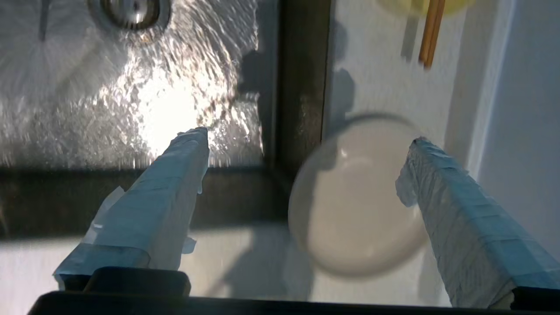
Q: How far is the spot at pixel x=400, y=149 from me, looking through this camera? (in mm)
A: I'd estimate 340mm.
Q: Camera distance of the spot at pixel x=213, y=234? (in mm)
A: I'd say 336mm.
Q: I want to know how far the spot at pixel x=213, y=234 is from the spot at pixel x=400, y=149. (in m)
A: About 0.248m.
